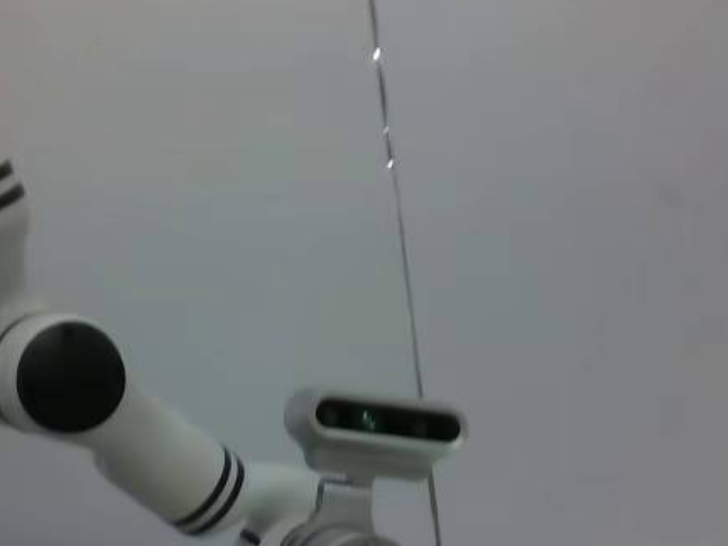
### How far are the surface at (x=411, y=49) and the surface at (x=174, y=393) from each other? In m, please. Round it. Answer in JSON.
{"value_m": 0.34}

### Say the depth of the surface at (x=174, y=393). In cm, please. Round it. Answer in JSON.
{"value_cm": 80}

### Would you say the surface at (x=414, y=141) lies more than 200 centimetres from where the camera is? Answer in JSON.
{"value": false}

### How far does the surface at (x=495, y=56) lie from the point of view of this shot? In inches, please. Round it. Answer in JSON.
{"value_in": 34}

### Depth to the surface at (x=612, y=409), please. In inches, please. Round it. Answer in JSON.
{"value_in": 34}

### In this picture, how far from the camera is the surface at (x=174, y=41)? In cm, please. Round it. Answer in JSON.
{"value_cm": 83}

